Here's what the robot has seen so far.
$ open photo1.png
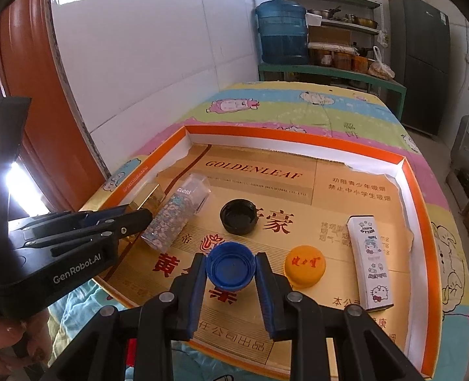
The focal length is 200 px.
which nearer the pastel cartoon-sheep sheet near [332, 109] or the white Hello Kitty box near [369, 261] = white Hello Kitty box
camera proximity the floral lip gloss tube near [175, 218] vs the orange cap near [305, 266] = orange cap
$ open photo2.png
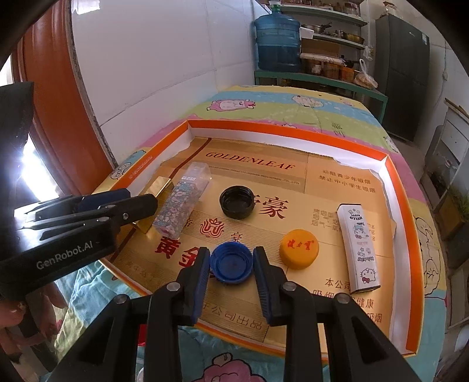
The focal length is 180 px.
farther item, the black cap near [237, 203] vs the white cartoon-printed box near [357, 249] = black cap
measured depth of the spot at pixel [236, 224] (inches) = 6.1
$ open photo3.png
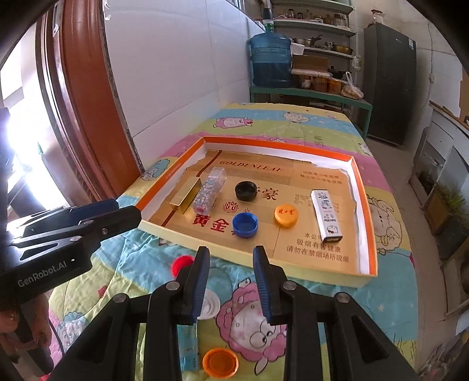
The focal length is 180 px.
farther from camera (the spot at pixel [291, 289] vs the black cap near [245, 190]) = black cap near [245, 190]
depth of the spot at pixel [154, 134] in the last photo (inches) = 14.3
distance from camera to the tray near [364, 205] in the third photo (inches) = 7.7
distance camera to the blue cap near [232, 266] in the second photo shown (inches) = 4.9
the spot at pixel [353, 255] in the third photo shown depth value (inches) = 6.8
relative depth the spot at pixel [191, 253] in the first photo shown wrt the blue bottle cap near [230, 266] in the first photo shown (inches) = 1.6
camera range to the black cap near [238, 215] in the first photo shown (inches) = 6.6
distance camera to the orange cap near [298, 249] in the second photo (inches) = 4.8
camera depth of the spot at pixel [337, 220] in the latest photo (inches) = 7.7
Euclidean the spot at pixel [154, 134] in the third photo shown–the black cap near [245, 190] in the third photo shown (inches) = 10.6
